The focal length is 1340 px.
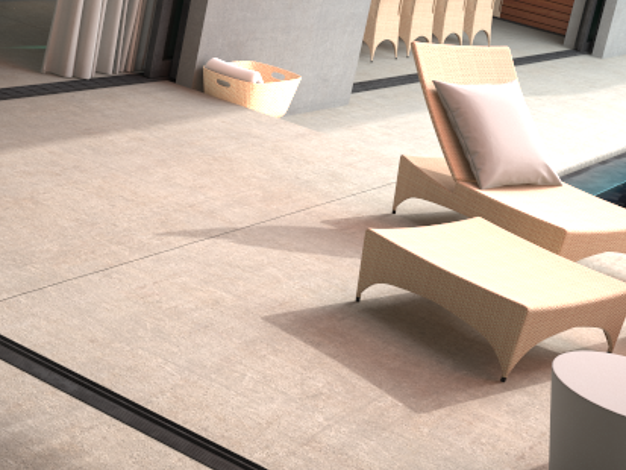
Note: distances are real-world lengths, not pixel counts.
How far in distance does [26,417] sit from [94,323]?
31.3 inches

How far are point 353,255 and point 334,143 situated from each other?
76.5 inches

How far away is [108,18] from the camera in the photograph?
7.91 metres

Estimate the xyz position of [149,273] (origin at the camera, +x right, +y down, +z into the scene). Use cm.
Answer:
(-62, 15, 507)

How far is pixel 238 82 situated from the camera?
26.4 ft

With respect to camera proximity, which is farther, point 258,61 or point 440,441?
point 258,61

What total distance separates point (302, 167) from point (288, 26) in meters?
2.27

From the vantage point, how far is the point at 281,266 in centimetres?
548

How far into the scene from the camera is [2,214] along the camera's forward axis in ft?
17.5

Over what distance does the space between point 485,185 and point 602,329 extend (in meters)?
1.10

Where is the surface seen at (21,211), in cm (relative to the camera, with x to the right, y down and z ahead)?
(-119, -9, 542)

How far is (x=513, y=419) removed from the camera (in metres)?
4.54

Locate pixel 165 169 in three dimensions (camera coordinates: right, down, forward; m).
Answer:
(-0.71, -0.32, 6.45)

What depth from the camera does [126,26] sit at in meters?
8.07

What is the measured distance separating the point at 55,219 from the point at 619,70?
10.4 m

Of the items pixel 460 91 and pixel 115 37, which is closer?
pixel 460 91

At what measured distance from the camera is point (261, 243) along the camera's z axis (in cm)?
569

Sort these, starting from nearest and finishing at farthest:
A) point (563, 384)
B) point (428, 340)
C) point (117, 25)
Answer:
point (563, 384), point (428, 340), point (117, 25)

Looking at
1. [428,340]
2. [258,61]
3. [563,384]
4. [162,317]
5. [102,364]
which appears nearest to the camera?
[563,384]

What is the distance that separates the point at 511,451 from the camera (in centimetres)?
431

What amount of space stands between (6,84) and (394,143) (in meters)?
3.02

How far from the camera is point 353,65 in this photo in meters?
10.1
